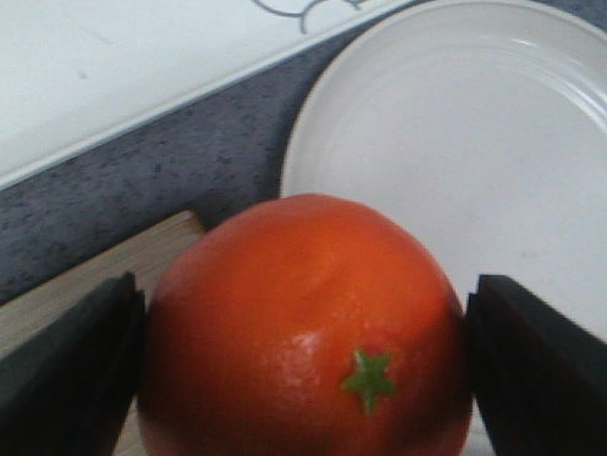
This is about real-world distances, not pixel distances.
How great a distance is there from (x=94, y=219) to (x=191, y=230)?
1.58 inches

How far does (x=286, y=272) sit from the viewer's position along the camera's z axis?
0.335 feet

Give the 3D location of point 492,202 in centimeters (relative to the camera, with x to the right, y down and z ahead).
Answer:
(8.5, -1.2, 26.8)

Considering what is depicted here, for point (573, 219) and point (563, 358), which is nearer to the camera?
point (563, 358)

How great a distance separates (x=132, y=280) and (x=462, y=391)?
0.206 ft

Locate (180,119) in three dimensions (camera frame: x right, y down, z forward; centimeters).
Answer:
(-5.2, -4.6, 24.9)

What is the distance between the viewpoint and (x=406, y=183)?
10.24 inches

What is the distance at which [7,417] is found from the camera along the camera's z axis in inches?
2.79

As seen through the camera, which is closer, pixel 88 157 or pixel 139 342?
pixel 139 342

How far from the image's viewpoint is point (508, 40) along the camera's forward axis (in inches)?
10.75

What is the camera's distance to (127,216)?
23.5 centimetres

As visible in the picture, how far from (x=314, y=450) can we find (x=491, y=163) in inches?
8.14

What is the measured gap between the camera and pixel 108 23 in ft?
0.81

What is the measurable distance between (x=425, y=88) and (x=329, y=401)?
0.20 m

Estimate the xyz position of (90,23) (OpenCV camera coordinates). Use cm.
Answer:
(-8.9, -8.5, 24.6)

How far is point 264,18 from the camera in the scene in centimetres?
26.2

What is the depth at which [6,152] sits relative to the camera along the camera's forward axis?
0.746 ft

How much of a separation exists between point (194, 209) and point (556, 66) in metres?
0.18

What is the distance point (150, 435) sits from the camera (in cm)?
10.8

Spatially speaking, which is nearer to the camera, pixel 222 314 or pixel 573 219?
pixel 222 314

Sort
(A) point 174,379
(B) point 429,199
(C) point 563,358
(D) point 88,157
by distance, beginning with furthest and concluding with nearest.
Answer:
(B) point 429,199 > (D) point 88,157 > (A) point 174,379 > (C) point 563,358

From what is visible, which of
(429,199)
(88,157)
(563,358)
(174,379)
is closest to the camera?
(563,358)
